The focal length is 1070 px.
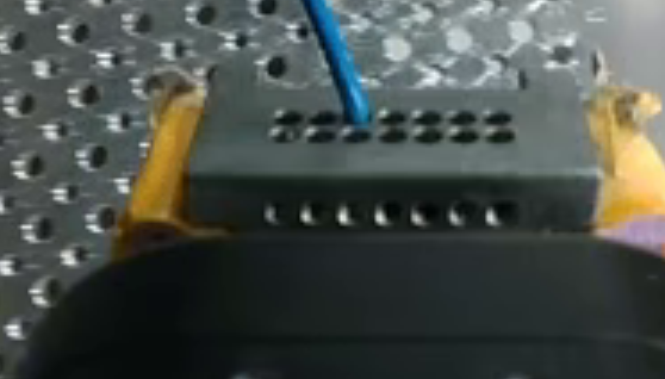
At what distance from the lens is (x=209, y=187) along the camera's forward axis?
11.4 cm

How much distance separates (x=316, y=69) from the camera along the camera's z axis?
0.338 m

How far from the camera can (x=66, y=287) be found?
0.340 metres

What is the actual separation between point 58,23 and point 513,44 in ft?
0.472

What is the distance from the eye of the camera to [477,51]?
0.338 metres

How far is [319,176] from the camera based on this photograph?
0.372 ft

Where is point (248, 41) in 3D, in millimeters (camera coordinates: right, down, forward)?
(-27, -47, 339)

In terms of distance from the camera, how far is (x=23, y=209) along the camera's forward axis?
13.41 inches

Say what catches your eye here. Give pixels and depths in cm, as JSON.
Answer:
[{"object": "dark connector", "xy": [391, 173], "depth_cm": 11.4}]

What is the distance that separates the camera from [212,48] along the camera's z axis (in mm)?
339

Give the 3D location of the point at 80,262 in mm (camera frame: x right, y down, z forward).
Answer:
(-80, 23, 340)

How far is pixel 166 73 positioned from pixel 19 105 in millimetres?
48

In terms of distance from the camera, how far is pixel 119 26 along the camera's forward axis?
340 mm

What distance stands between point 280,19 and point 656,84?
4.75 inches

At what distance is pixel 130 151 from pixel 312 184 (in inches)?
9.24
